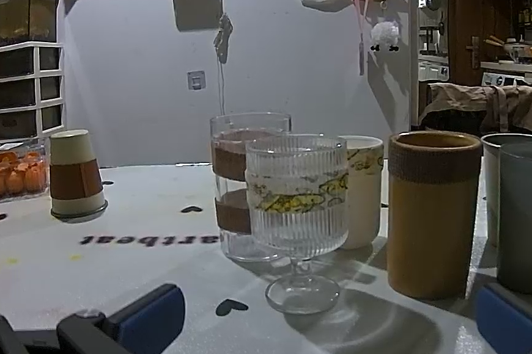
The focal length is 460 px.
Question: Can you estimate how wide the copper cup near (434, 168) actually is?
[a] 0.065 metres [b] 0.099 metres
Answer: a

Question: How much length does the copper cup near (434, 168) have?
[a] 0.135 metres [b] 0.269 metres [c] 0.538 metres
Answer: a

Question: Range to the white cup near (366, 152)?
[a] 0.150 metres [b] 0.404 metres [c] 0.246 metres
Answer: b

